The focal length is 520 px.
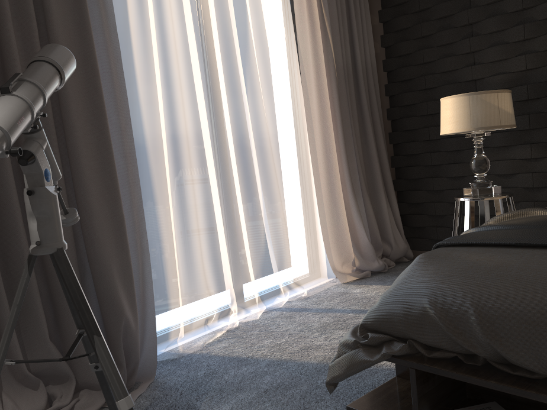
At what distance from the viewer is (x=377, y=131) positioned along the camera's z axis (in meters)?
4.27

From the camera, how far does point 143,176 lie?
8.82ft

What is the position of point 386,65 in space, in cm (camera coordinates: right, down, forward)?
(93, -115, 423)

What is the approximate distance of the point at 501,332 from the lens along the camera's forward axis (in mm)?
1422

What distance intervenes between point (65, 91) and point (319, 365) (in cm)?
161

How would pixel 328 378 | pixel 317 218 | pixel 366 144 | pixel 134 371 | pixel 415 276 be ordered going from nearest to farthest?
pixel 415 276 → pixel 328 378 → pixel 134 371 → pixel 317 218 → pixel 366 144

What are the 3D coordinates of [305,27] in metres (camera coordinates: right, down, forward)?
(0.23, -1.24, 3.65)

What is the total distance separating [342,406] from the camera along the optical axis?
6.38ft

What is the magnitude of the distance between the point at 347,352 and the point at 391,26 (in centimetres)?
315

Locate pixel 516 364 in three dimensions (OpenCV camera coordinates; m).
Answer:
(0.68, 0.45, 1.40)

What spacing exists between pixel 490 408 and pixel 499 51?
2673 mm

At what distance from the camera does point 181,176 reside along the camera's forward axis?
2.86 m

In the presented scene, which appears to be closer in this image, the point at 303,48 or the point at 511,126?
the point at 511,126

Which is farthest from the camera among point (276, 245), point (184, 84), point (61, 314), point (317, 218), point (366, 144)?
point (366, 144)

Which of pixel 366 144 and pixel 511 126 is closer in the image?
pixel 511 126

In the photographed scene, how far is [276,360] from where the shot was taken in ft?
8.20

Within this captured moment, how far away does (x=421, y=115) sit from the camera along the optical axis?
4055 mm

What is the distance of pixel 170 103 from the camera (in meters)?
2.83

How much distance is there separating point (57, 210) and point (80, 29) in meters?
1.08

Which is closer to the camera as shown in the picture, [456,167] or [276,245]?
[276,245]

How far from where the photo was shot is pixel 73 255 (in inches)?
88.5

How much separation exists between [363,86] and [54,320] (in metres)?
2.84

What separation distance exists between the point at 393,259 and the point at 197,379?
2232 millimetres
